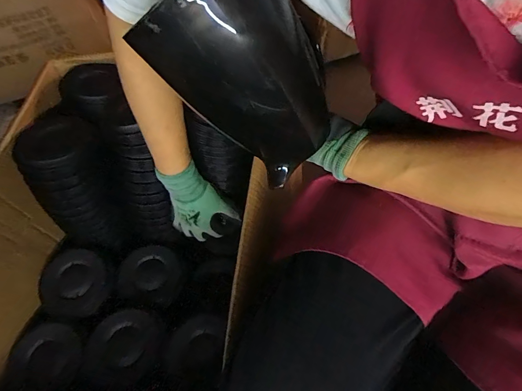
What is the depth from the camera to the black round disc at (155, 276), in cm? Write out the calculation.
Edges: (118, 277), (184, 277)
Real size across the line of sight ≈ 12.0 cm
Size in the image = 184 - 118 = 66 px
Focal length ≈ 330 px
Distance from the camera = focal length * real size / size in the image = 330 * 12.0 / 66 = 60.0 cm
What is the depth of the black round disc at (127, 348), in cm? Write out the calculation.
Edges: (86, 348), (159, 348)
Real size across the line of sight ≈ 11.2 cm
Size in the image = 159 - 86 = 73 px
Distance from the camera = focal length * real size / size in the image = 330 * 11.2 / 73 = 50.6 cm
